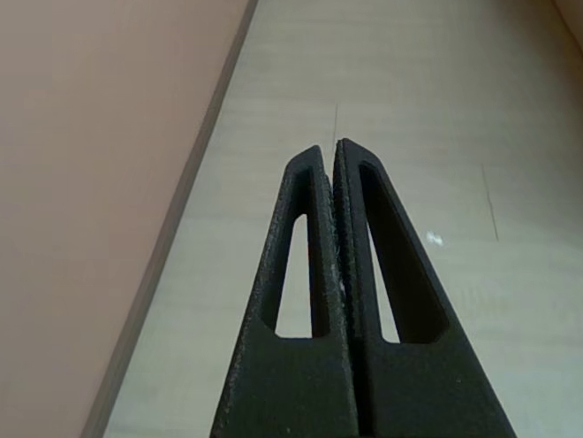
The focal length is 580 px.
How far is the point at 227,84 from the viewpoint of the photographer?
1313mm

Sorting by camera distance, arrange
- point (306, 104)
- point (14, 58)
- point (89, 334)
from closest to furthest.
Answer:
point (14, 58), point (89, 334), point (306, 104)

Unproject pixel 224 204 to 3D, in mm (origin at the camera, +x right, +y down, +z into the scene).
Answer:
(-122, -27, 1048)

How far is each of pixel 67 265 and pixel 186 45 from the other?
1.725 feet

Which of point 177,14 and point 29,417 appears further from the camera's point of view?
point 177,14

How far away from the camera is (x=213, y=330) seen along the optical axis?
866 mm

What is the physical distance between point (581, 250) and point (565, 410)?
29.9 centimetres

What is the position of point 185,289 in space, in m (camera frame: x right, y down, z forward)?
(-0.170, 0.112, 0.919)

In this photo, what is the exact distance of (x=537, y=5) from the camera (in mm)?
1580

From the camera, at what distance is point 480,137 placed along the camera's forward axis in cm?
116.9

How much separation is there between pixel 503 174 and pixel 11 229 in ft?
2.884

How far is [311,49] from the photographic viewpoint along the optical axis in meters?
1.430

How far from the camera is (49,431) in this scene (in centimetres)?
61.1

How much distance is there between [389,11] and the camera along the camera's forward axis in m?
1.574

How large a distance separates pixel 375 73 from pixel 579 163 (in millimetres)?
491

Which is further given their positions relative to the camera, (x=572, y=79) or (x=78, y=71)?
(x=572, y=79)

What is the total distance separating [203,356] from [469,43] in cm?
105.3

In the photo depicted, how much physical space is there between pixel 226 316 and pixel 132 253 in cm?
17.5

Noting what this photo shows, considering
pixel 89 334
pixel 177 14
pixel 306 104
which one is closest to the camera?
pixel 89 334

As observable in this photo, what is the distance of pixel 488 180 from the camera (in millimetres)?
1079

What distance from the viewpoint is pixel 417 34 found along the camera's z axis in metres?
1.481

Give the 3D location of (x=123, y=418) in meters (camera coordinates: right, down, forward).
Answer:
(-0.224, 0.264, 0.770)

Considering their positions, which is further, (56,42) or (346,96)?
(346,96)
